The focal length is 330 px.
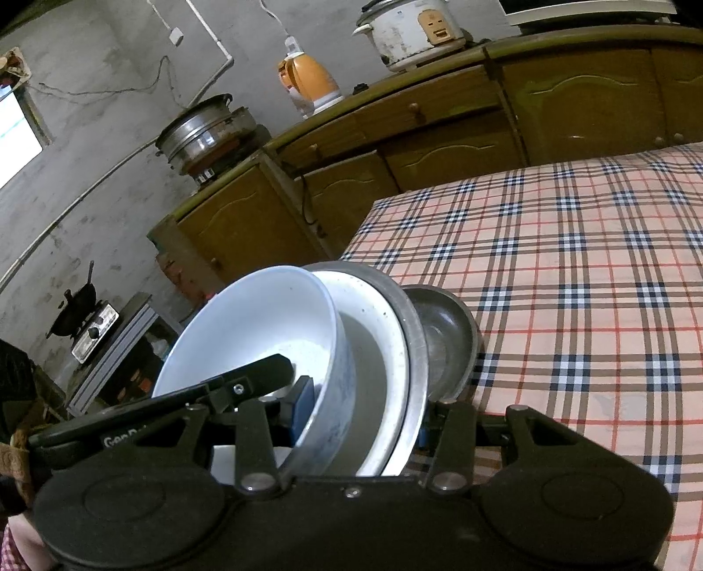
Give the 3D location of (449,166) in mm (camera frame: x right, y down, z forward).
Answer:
(257, -375, 788)

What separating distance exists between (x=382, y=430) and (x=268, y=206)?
1.147m

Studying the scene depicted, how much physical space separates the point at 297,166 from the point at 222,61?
0.997 metres

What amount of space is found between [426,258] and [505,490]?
1.573ft

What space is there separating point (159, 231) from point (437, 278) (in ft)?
4.473

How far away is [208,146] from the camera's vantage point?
1.010m

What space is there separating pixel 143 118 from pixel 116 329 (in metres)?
1.482

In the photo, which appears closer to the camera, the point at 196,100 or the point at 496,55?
the point at 496,55

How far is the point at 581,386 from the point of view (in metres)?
0.245

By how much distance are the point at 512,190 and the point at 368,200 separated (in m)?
0.555

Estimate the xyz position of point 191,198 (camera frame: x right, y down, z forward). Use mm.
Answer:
(-603, -409, 1071)

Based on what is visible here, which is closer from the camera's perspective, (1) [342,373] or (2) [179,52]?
(1) [342,373]

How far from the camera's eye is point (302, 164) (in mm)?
1019

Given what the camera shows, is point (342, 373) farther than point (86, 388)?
No

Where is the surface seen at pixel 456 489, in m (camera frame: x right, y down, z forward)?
(0.020, 0.035, 0.053)

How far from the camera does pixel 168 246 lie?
138.7cm

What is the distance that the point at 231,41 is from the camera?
1.159 metres

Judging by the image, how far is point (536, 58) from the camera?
0.456 metres

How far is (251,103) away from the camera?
1.447 m

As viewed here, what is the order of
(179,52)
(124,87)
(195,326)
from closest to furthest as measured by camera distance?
1. (195,326)
2. (179,52)
3. (124,87)

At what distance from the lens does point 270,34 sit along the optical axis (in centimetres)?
107.8

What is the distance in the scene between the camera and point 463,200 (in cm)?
57.5

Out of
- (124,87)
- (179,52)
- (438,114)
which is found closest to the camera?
(438,114)
